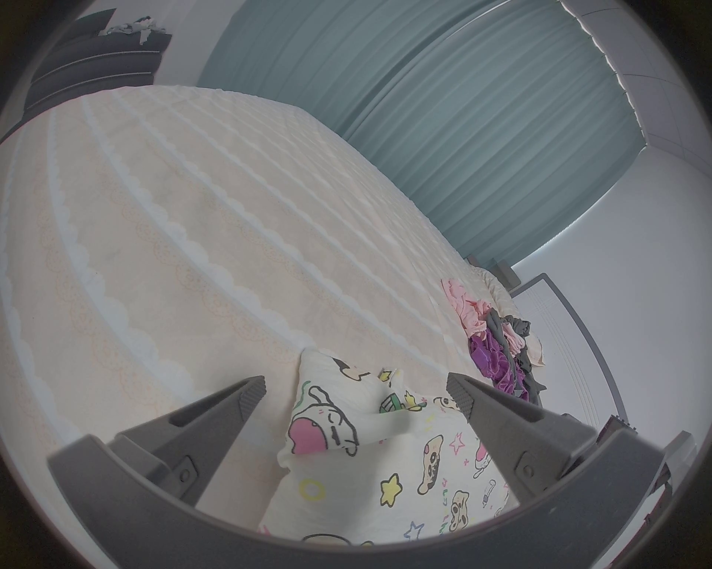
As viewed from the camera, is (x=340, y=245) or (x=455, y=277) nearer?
(x=340, y=245)

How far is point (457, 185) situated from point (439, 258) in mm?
947

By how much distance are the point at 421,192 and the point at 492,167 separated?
569 mm

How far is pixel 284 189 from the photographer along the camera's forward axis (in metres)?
0.259

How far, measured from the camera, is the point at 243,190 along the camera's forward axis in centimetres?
20.1

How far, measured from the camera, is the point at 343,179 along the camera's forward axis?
45.3 centimetres

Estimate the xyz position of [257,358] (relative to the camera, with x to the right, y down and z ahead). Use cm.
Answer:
(-6.9, 5.2, 12.2)

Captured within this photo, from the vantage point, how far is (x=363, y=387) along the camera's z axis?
123 millimetres

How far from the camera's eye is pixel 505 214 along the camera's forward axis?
1.246m

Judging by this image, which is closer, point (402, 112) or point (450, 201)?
point (402, 112)

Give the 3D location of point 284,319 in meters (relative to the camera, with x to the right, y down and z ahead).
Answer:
(-0.059, 0.029, 0.154)

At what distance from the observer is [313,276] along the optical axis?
20.4 cm

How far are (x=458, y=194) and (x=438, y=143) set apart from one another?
1.320 feet

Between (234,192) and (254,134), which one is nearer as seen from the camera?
(234,192)

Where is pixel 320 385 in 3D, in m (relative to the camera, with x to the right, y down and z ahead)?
(-0.022, 0.064, 0.113)

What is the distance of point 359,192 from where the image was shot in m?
0.472

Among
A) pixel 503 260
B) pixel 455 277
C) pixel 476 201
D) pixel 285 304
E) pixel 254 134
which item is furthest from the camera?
pixel 503 260

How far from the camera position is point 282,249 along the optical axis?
194 millimetres

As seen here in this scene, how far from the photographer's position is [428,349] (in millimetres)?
271

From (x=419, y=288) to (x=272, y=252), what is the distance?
283 millimetres

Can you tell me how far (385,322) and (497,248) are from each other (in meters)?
1.786

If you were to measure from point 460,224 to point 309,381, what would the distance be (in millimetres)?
1638

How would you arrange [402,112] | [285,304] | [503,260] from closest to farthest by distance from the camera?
[285,304] → [402,112] → [503,260]
